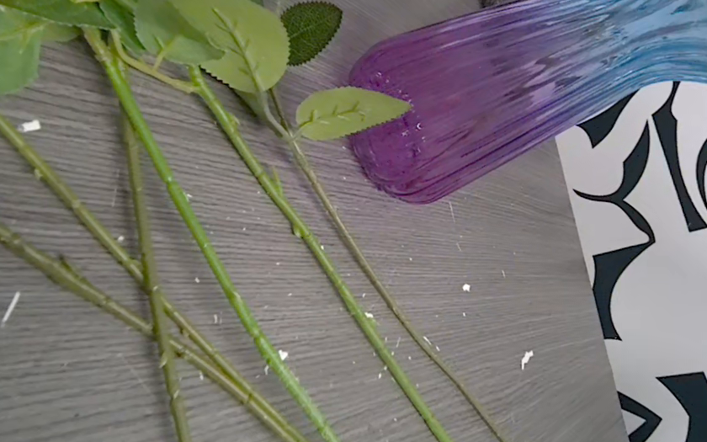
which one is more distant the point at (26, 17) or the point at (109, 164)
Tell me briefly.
It's the point at (109, 164).
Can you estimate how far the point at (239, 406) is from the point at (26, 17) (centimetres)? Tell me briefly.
15.8 cm
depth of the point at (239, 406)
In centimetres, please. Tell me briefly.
About 24.9 cm from the camera.
